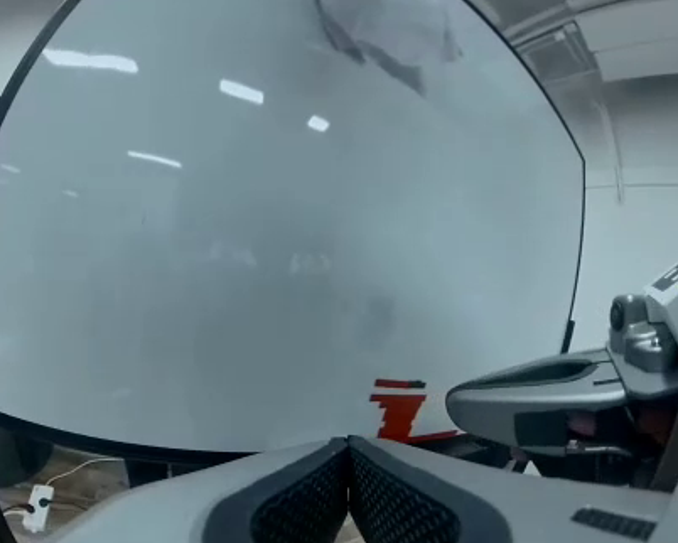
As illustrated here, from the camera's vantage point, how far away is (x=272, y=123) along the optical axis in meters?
0.244

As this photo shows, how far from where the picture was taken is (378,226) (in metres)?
0.301

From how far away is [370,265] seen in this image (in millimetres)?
297

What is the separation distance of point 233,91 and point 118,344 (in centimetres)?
26.7

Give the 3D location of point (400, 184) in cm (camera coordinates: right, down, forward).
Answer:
(7.7, -11.0, 31.4)

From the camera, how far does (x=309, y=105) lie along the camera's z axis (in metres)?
0.260

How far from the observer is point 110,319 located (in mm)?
182

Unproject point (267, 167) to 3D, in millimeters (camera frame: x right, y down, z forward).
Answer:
(-70, -104, 244)

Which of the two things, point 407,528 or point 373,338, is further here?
point 373,338

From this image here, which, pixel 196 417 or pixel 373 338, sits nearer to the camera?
pixel 196 417

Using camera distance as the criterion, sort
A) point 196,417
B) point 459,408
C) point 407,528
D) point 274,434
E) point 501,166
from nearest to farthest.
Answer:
point 407,528, point 459,408, point 196,417, point 274,434, point 501,166

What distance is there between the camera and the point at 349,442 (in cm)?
9.5

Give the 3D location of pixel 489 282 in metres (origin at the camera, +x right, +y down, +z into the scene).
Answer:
(0.260, 0.013, 0.404)

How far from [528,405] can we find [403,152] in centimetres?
30.9

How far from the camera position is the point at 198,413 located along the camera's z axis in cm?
21.4

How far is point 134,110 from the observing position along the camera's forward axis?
18.4cm

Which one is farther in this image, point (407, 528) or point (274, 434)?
point (274, 434)

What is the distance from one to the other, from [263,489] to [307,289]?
21.4 cm

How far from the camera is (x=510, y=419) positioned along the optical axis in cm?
10.1

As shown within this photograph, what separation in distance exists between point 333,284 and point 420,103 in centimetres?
28.6

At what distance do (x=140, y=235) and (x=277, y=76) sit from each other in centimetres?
21.2

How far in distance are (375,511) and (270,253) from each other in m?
0.223

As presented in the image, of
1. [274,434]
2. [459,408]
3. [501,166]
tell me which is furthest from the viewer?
[501,166]
